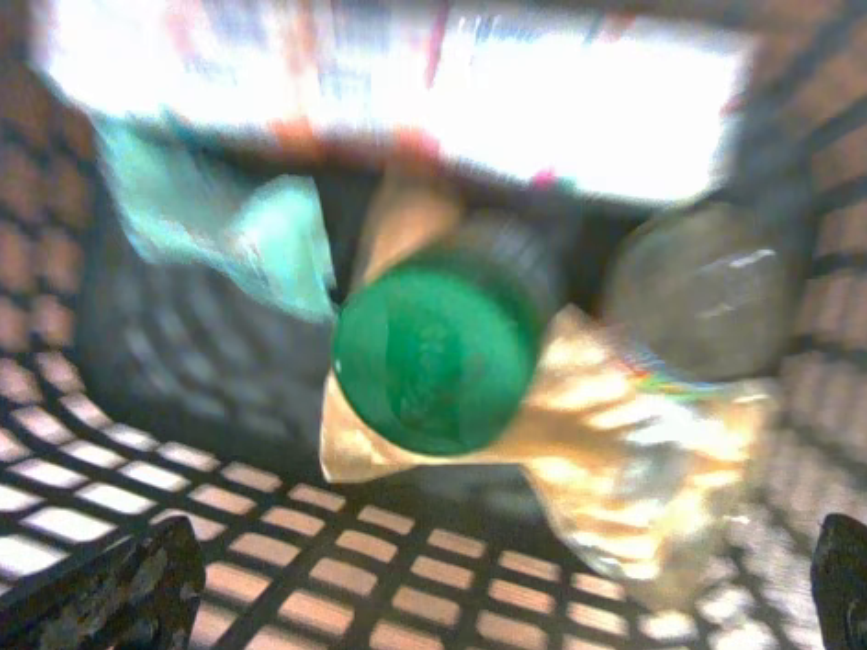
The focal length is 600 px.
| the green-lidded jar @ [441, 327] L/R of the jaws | left |
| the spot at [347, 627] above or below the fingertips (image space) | below |
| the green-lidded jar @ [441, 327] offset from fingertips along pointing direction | 0.098 metres |
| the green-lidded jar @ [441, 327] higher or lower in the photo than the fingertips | higher |
